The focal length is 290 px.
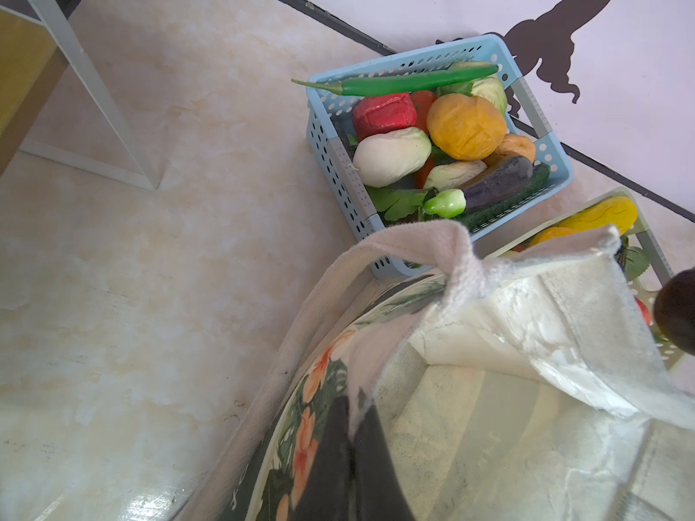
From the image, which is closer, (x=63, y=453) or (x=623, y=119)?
(x=63, y=453)

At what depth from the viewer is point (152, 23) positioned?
32.5 centimetres

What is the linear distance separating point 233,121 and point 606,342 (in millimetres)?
372

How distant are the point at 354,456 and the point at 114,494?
292 mm

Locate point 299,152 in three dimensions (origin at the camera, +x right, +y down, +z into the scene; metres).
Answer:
(-0.059, -0.124, 0.350)

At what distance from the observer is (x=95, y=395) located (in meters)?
0.252

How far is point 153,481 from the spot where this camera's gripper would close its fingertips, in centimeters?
26.0

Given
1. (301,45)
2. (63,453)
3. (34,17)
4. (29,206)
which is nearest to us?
(34,17)

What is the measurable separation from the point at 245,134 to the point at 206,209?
0.317 feet

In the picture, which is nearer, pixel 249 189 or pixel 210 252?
pixel 210 252

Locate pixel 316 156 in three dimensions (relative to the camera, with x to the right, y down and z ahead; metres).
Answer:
(-0.037, -0.121, 0.354)

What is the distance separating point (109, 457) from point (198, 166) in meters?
0.258

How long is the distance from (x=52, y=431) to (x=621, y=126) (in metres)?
0.825

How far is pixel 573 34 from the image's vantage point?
15.29 inches

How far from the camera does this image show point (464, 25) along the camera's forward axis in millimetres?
404

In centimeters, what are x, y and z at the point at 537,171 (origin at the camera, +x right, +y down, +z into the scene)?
(24.2, -10.6, 36.5)

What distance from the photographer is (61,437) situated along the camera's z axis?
241 mm

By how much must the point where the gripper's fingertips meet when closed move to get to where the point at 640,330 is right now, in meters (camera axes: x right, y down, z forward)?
(0.138, -0.016, 0.041)

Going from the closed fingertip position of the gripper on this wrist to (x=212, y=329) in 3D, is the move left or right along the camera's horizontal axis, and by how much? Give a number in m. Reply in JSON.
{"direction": "left", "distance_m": 0.131}

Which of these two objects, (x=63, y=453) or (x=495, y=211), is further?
(x=495, y=211)

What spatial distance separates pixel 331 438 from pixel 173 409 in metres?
0.259

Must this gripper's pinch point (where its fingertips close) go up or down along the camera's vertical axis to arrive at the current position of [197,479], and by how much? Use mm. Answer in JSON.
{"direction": "down", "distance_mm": 132}

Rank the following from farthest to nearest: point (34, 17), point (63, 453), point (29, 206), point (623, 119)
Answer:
point (623, 119) → point (29, 206) → point (63, 453) → point (34, 17)

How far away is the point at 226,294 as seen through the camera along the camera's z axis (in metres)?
0.297

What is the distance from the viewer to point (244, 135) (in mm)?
333

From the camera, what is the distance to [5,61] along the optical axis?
13.6cm

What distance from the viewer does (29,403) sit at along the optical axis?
0.783 ft
